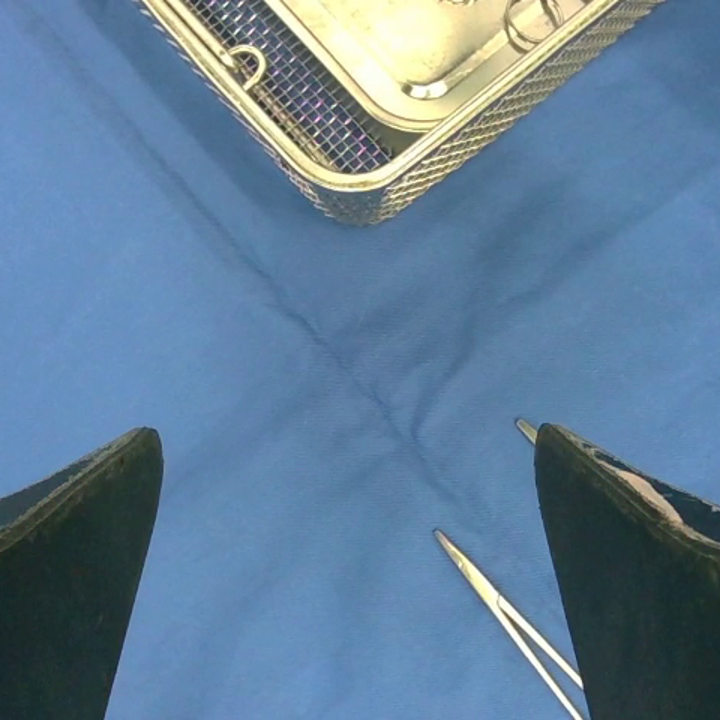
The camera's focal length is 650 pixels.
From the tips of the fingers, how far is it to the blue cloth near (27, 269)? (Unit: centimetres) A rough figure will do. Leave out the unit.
22
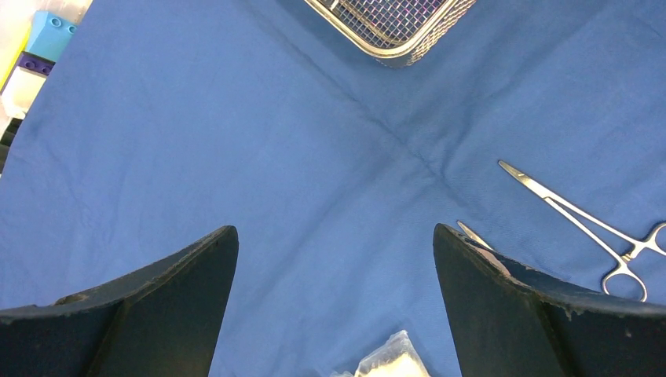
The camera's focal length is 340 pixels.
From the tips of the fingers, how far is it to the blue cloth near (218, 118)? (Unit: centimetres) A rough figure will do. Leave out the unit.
25
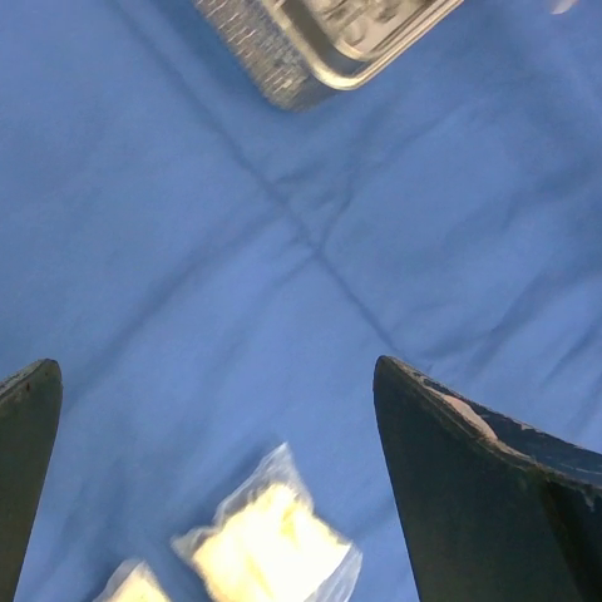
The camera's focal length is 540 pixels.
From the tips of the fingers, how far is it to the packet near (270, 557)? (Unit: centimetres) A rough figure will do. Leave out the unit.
23
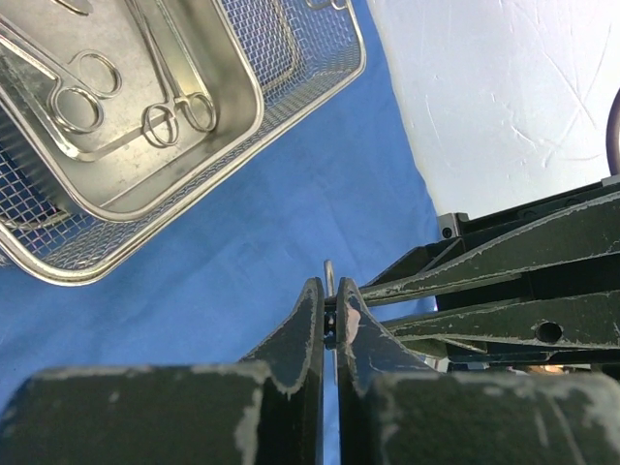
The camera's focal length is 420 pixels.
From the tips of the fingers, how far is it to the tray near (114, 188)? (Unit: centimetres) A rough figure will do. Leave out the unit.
18
